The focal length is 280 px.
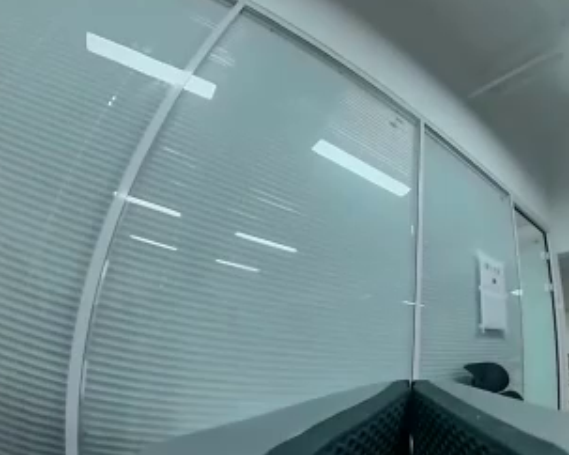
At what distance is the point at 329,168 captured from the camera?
120.9 centimetres

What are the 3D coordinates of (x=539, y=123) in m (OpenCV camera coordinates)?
(2.863, -1.364, 2.334)

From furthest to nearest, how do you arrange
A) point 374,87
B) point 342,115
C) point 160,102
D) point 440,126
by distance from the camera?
point 440,126 > point 374,87 > point 342,115 > point 160,102

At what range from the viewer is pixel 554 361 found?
1.622 metres

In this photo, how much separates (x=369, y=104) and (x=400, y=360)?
50.97 inches

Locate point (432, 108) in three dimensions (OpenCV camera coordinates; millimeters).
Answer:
(948, -854, 1691)

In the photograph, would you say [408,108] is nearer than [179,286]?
No

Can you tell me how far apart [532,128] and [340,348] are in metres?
3.504

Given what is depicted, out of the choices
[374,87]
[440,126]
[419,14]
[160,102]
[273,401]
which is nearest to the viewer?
[273,401]

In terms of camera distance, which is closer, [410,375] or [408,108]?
[410,375]

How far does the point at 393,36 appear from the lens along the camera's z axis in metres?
1.761

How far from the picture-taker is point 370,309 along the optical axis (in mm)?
1082

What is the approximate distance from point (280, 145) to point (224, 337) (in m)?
0.718

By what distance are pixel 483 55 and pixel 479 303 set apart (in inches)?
95.96

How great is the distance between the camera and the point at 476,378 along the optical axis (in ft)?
3.331

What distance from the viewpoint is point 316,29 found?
1.426m

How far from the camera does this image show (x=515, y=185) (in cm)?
201.6

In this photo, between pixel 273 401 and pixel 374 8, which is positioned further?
pixel 374 8

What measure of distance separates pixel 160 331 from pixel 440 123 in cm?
191.7

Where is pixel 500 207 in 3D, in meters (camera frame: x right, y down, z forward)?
(1.628, -0.183, 1.753)

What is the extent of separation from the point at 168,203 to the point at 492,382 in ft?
5.226

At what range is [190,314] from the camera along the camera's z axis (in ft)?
2.862

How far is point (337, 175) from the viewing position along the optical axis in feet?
3.979
